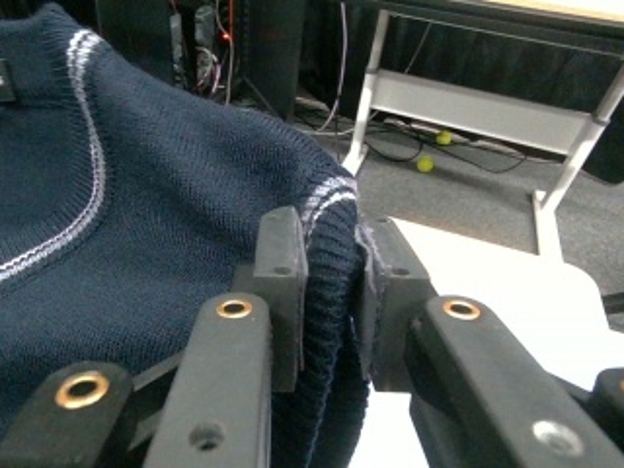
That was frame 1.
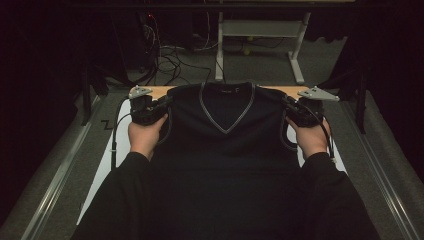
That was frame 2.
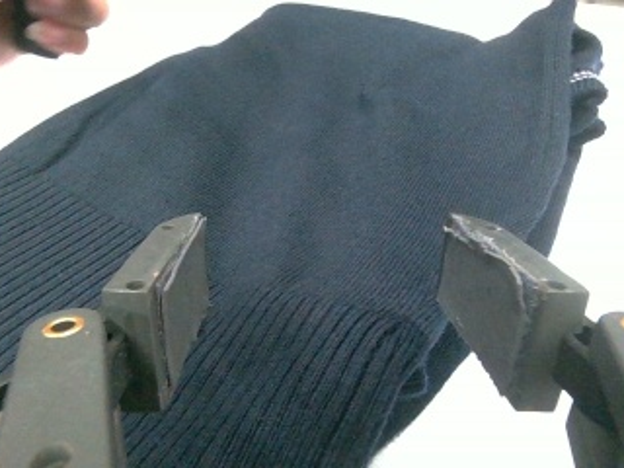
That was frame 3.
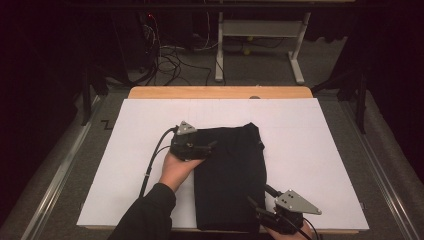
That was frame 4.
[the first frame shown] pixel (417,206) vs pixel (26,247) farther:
Pixel (417,206)
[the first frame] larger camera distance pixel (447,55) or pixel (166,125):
Pixel (447,55)
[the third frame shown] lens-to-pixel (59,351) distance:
0.059 metres
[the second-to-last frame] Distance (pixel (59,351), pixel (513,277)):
0.075 metres
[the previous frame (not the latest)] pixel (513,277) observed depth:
0.077 metres
